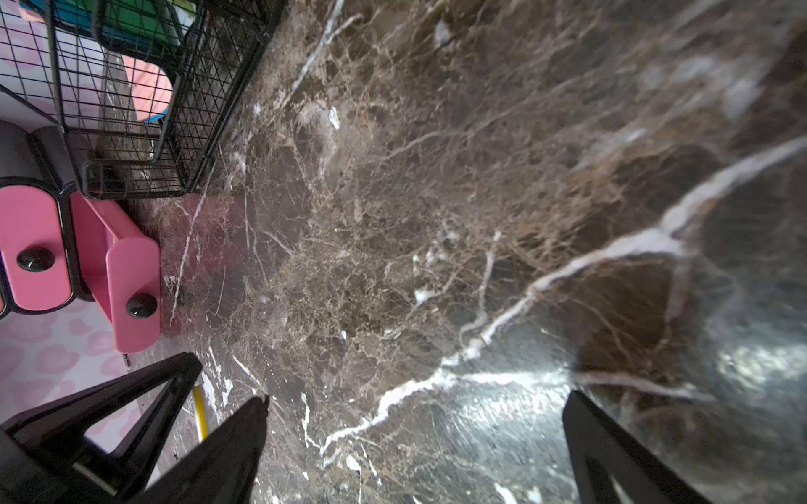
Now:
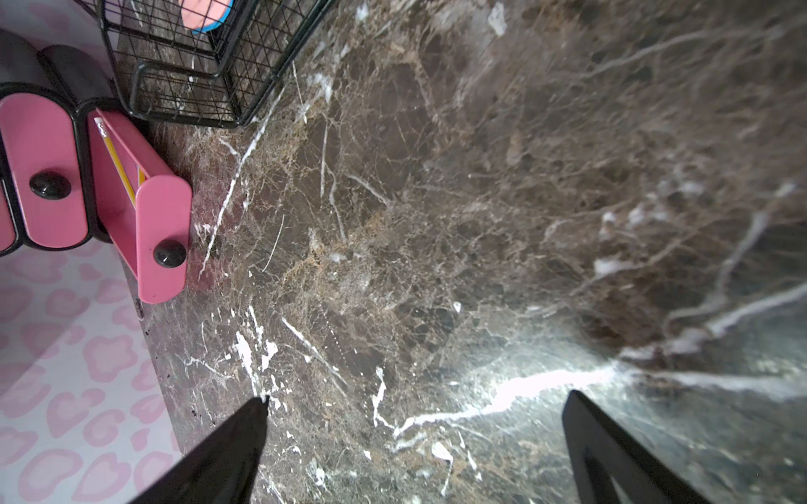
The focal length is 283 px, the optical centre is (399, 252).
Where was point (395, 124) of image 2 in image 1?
[287, 191]
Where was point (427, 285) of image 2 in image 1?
[323, 318]
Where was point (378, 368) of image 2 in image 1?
[302, 394]
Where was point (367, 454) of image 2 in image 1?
[305, 475]
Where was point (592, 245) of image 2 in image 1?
[411, 280]
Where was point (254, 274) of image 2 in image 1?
[209, 318]
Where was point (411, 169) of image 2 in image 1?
[301, 225]
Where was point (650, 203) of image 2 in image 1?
[435, 247]
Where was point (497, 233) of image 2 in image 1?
[358, 273]
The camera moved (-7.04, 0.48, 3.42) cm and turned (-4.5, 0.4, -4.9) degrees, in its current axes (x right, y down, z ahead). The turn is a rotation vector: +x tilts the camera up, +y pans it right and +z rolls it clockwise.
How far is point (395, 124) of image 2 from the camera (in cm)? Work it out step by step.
Same point in image 1: (287, 191)
Lens distortion: small, but non-square pixels can throw off triangulation
Estimated depth ≈ 15.2 cm
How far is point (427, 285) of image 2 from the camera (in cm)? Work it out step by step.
Same point in image 1: (323, 318)
Lens distortion: small
Corrected for the turn = (323, 318) rotated by (4.5, -0.4, 4.9) degrees = (318, 288)
Parallax in x = 318 − 427 = -109 px
Pixels from centre = 318 − 399 = -81 px
Depth = (focal length × move right − pixels from centre × move ahead) / parallax = (283 × (-7.04) − (-81) × 3.42) / (-109) = (-1992.32 − (-277.02)) / (-109) = -1715.3 / (-109) = 15.7 cm
